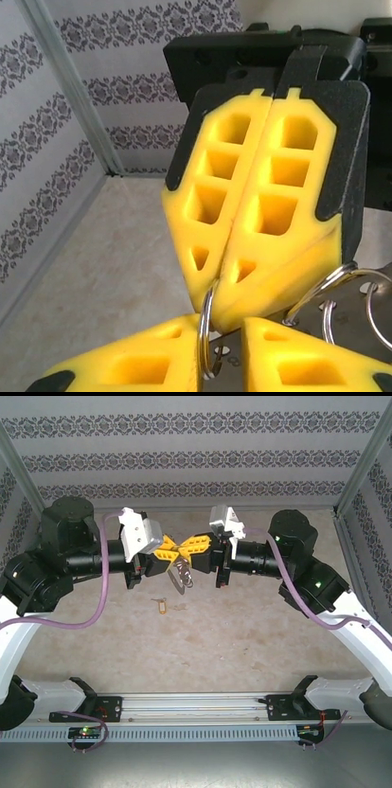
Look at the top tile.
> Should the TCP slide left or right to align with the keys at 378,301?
Right.
